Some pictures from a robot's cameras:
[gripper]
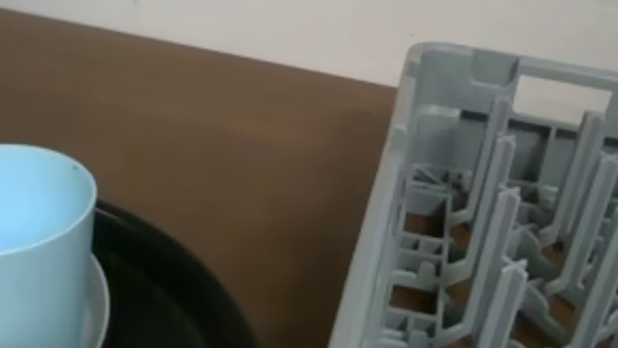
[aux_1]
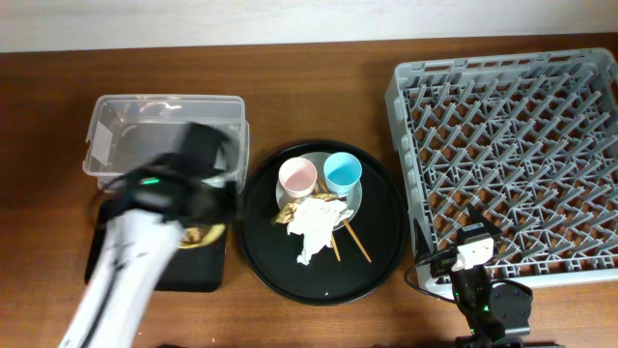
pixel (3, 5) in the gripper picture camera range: 70.8 centimetres.
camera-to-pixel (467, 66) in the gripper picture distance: 43.9 centimetres.
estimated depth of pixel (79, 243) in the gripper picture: 26.5 centimetres.
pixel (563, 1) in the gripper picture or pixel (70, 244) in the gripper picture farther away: Pixel (563, 1) in the gripper picture.
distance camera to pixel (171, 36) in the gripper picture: 67.1 centimetres.
